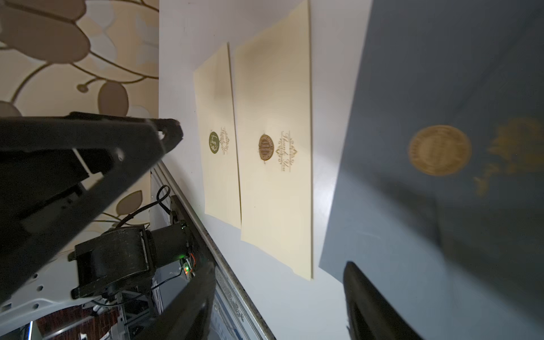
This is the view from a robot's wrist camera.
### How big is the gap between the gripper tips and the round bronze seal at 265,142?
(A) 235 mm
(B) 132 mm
B

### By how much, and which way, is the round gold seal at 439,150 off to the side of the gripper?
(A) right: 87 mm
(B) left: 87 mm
A

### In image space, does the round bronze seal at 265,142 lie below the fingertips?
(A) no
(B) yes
A

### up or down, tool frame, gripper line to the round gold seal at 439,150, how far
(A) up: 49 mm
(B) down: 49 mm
A

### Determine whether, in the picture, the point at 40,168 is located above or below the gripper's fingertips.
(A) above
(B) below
A

